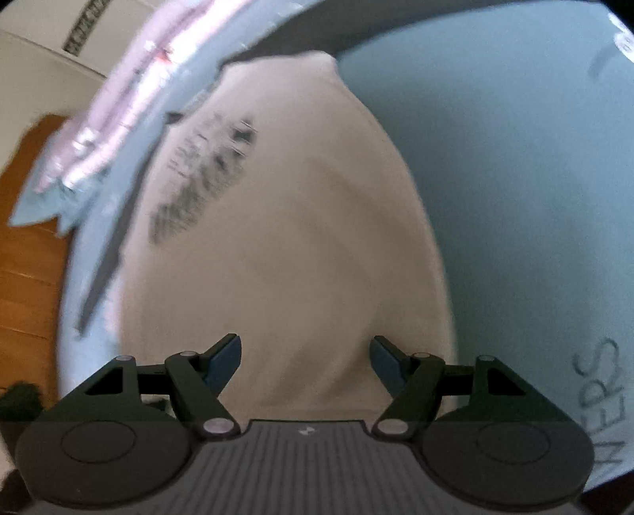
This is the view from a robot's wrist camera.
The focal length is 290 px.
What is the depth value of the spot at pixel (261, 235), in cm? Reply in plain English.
The camera sees the spot at pixel (261, 235) at a depth of 23.0 cm.

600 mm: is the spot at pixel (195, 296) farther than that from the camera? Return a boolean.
false

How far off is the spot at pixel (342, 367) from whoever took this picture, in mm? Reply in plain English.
Measured from the camera, the spot at pixel (342, 367) is 158 mm away.

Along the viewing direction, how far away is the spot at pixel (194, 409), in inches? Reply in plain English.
The spot at pixel (194, 409) sits 2.5 in from the camera.

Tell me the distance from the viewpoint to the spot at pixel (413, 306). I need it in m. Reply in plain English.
The depth of the spot at pixel (413, 306) is 0.143 m.

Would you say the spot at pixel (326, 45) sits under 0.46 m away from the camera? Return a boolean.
true

